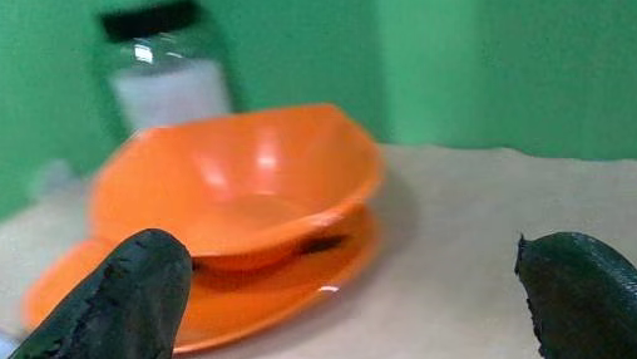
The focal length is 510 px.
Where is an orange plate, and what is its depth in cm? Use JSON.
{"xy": [241, 186], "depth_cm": 39.6}
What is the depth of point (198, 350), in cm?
27.3
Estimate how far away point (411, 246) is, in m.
0.327
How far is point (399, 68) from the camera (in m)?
0.438
